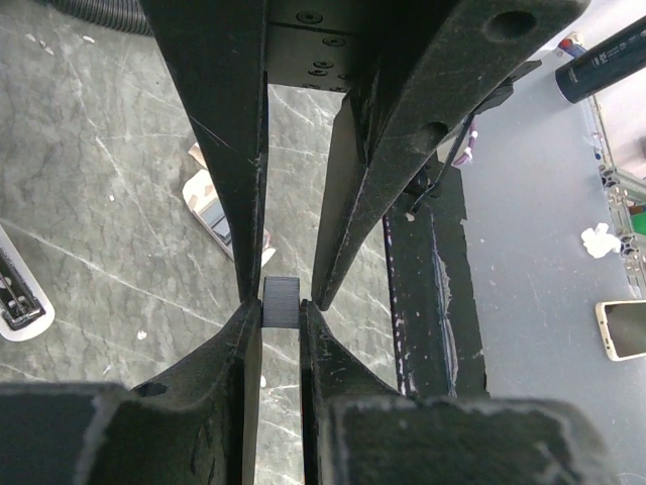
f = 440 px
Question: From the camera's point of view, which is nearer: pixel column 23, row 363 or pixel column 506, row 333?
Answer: Going with pixel column 23, row 363.

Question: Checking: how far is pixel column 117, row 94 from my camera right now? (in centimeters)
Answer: The depth is 32.3 cm.

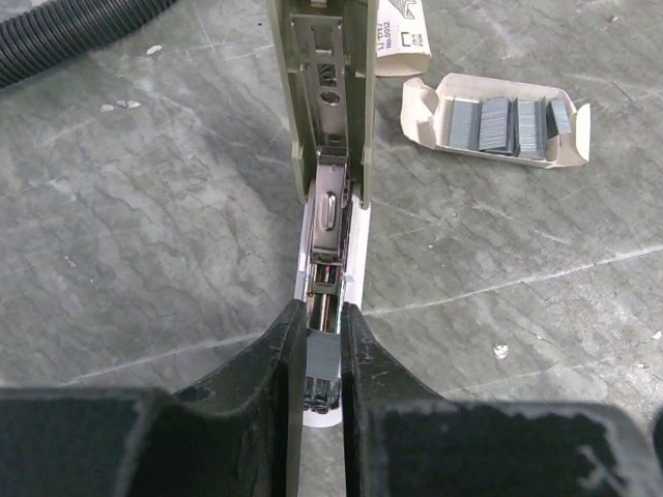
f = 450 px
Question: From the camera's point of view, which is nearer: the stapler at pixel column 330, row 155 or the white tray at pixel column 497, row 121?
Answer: Going with the stapler.

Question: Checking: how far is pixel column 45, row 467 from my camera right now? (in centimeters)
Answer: The depth is 3.1 cm.

